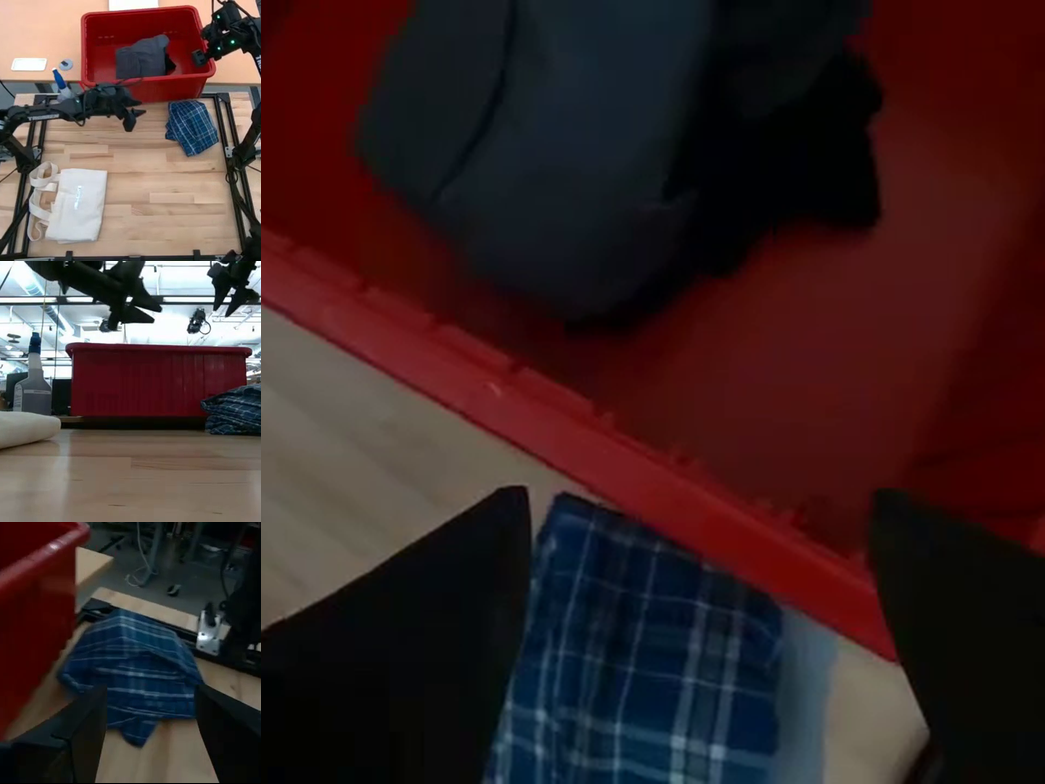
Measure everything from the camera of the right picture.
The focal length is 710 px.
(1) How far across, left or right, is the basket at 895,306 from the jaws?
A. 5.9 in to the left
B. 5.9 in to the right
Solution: B
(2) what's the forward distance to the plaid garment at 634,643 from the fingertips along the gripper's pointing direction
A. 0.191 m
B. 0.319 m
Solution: A
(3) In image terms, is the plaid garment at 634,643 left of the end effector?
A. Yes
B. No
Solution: A
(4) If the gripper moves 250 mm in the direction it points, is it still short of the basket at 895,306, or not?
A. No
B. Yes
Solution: B
